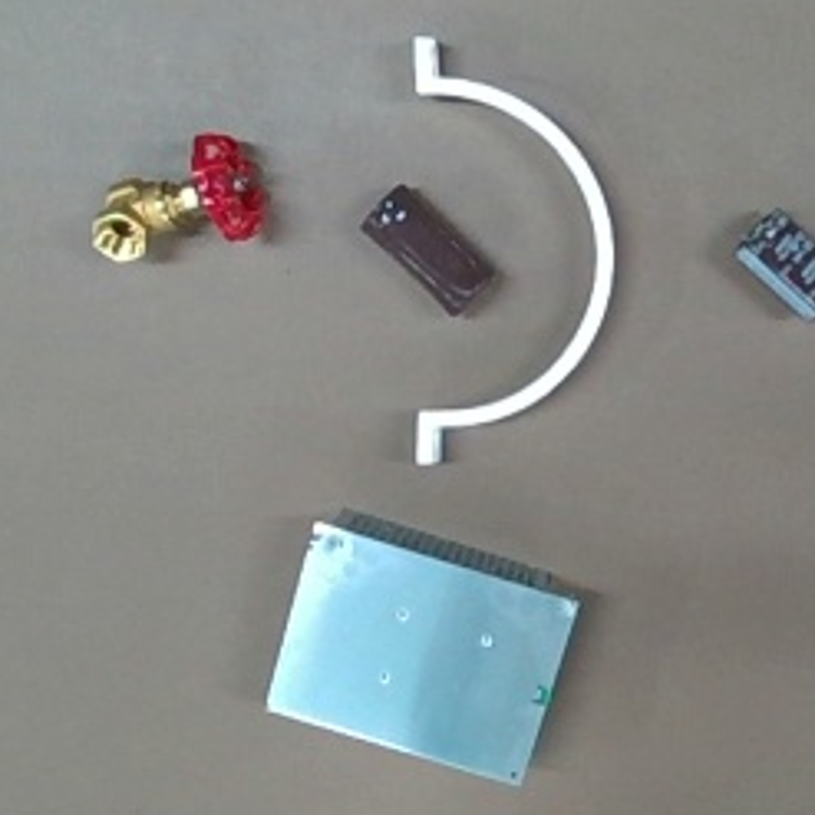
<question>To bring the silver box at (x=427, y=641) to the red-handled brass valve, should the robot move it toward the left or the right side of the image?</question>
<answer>Left.</answer>
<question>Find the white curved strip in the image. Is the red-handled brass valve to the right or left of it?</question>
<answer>Left.</answer>
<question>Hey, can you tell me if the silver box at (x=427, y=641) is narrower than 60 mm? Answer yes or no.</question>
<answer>No.</answer>
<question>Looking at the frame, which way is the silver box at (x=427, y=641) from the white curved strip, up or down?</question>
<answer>Down.</answer>
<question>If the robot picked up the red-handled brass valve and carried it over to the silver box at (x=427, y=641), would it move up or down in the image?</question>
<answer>Down.</answer>
